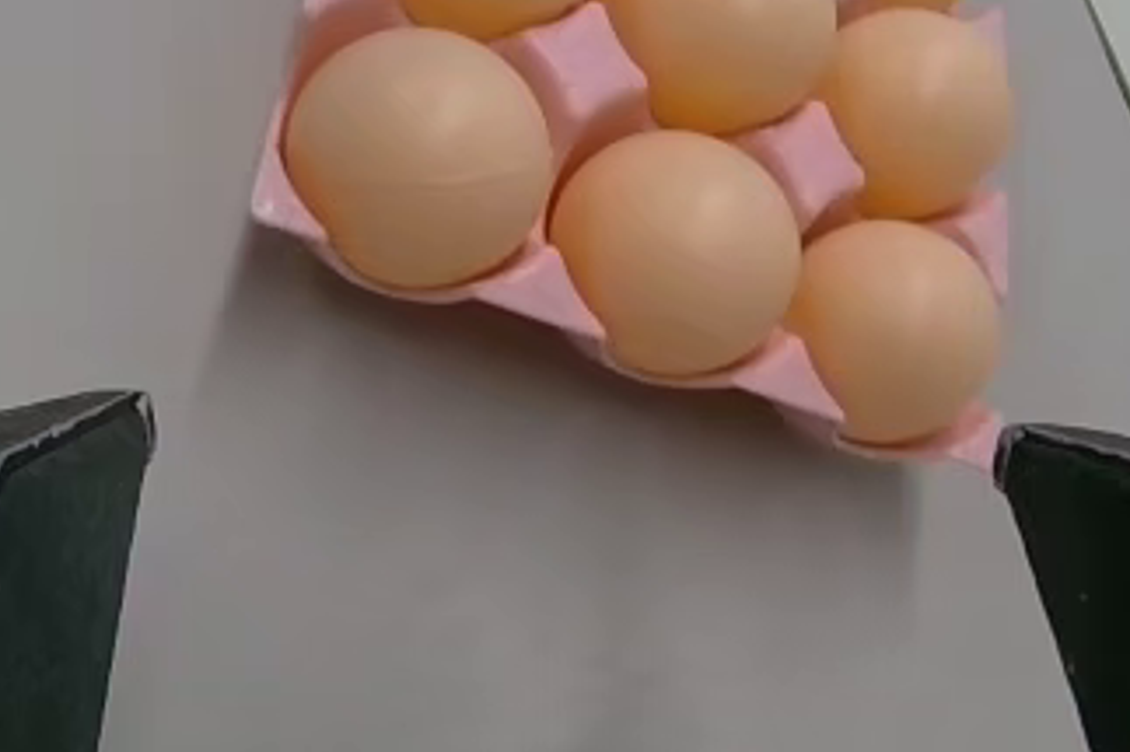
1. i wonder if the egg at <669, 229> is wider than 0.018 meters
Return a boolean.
true
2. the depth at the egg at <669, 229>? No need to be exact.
21 centimeters
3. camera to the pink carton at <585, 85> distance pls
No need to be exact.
22 centimeters
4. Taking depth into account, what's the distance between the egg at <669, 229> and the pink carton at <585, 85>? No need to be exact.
3 centimeters
